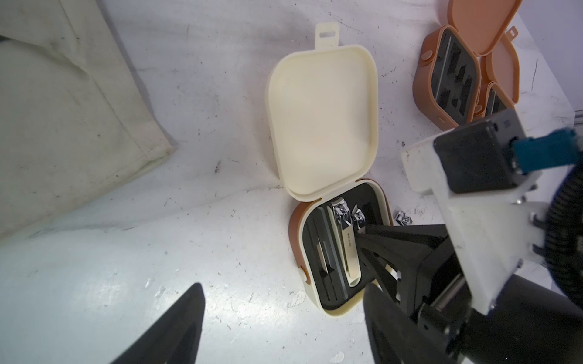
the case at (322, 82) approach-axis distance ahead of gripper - 11.9 centimetres
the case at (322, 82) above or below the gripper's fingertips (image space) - above
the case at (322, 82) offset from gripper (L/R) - 2.9 centimetres to the right
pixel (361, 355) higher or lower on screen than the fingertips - lower
